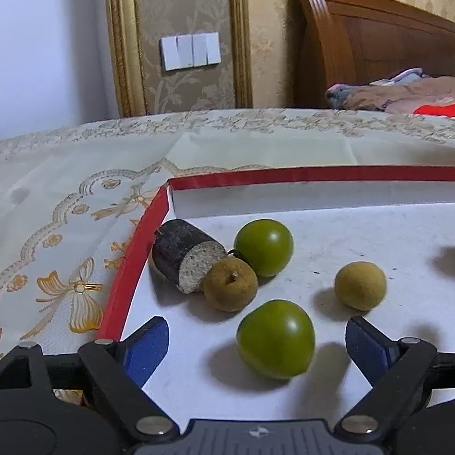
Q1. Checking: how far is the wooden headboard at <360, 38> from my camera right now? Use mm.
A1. It's 1142 mm away.

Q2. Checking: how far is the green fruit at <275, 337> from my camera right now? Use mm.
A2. It's 137 mm away.

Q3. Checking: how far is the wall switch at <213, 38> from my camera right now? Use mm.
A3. It's 842 mm away.

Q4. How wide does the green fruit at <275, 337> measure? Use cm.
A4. About 3.3 cm, judging by the image.

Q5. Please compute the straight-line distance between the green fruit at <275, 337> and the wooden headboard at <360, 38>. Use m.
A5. My estimate is 1.346 m.

